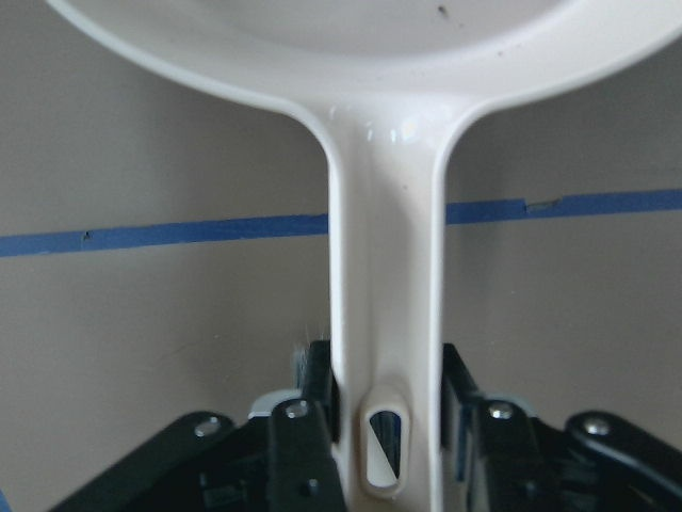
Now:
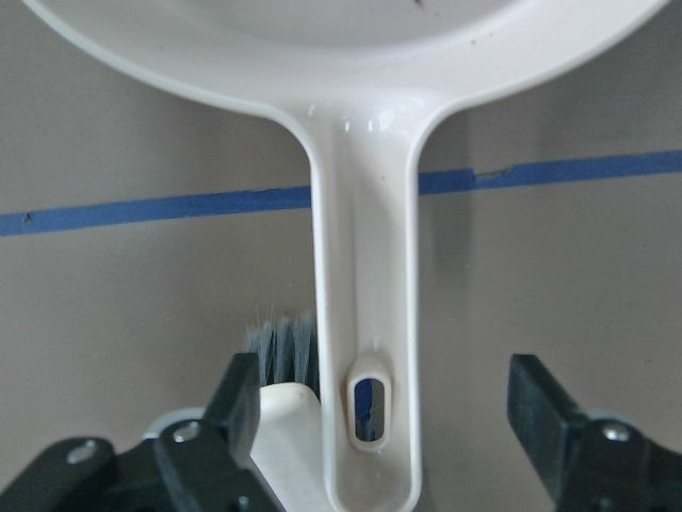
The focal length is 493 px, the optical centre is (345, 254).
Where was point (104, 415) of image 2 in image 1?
[150, 428]
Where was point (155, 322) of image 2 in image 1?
[205, 340]
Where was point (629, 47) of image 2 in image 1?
out of view
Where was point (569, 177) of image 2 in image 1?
[619, 208]
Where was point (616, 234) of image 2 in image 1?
[662, 264]
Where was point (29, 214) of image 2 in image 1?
[88, 233]
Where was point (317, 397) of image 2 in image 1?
hidden
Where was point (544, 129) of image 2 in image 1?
[597, 162]
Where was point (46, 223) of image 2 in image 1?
[105, 242]
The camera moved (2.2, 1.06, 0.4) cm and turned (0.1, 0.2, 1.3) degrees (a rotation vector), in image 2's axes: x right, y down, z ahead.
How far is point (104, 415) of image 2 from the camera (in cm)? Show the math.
In image 1: (150, 428)
Lens distortion: small
With the camera's turn undone = (150, 428) rotated by (-0.1, -0.2, -1.3) degrees = (152, 434)
Parallax in x = 152 - 104 = 48 px
Pixels from centre = 152 - 345 = -193 px
Depth = (focal length · move right - pixels from centre · move ahead) / parallax = (493 · 2.2 - (-193) · 0.4) / 48 = (1084.6 - (-77.2)) / 48 = 1161.8 / 48 = 24.2 cm
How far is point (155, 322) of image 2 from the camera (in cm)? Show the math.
In image 1: (205, 340)
Lens distortion: small
With the camera's turn undone = (205, 340) rotated by (-0.1, -0.2, -1.3) degrees = (205, 344)
Parallax in x = 205 - 155 = 50 px
Pixels from centre = 205 - 345 = -140 px
Depth = (focal length · move right - pixels from centre · move ahead) / parallax = (493 · 2.2 - (-140) · 0.4) / 50 = (1084.6 - (-56)) / 50 = 1140.6 / 50 = 22.8 cm
